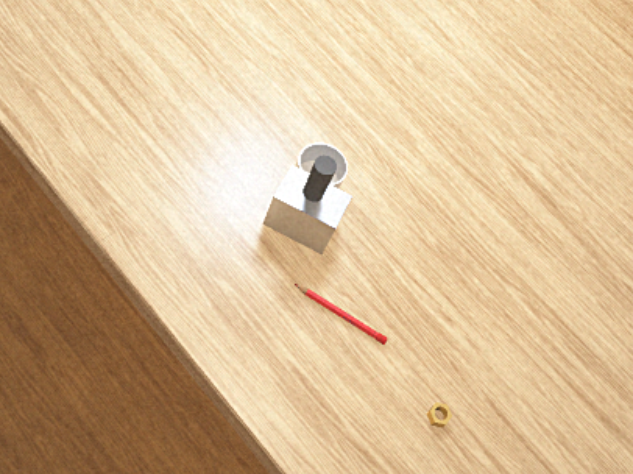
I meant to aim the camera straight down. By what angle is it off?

32 degrees

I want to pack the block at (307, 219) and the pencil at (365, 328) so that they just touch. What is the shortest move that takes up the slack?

4 centimeters

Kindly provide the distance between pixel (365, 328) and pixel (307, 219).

12 centimeters

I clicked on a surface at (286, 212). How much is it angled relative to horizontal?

89 degrees

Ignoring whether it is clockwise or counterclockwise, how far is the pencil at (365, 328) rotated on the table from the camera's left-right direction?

29 degrees

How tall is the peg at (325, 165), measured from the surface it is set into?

5 centimeters

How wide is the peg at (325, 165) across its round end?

2 centimeters

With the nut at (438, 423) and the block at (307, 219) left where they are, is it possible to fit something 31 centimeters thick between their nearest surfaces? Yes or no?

no

